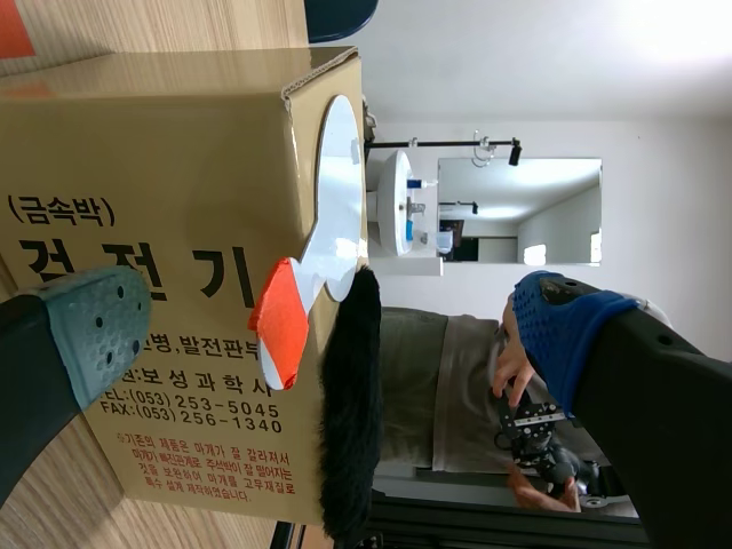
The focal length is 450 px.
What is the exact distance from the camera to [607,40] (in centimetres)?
162.0

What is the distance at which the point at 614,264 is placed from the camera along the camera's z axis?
7.622 feet

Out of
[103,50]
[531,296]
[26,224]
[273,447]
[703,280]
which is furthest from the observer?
[703,280]

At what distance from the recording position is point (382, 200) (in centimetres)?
227.1

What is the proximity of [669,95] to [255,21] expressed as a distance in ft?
7.525

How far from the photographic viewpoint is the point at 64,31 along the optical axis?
0.166 metres

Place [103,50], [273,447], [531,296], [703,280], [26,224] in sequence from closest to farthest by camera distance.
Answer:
[531,296] → [26,224] → [273,447] → [103,50] → [703,280]

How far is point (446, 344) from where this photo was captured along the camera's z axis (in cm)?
108.2

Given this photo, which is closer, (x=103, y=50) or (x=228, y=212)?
(x=228, y=212)

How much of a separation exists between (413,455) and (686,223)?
79.98 inches

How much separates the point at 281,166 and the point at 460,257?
2.663m

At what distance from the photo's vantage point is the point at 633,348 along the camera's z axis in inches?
2.96

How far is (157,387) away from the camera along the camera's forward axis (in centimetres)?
15.9

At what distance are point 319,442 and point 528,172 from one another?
261.9 cm

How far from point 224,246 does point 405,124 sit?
8.394 feet

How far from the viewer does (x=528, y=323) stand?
0.348 ft

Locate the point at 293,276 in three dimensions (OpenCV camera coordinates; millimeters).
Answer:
(-19, 1, 108)

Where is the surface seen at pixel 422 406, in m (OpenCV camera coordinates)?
(0.117, 0.319, 1.061)

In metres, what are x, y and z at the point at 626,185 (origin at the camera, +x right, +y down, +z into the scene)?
(1.318, -0.449, 2.310)

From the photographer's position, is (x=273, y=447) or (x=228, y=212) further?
(x=273, y=447)

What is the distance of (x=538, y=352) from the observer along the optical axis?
0.336 feet

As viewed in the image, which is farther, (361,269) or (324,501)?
(361,269)

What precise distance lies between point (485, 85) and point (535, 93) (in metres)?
0.255
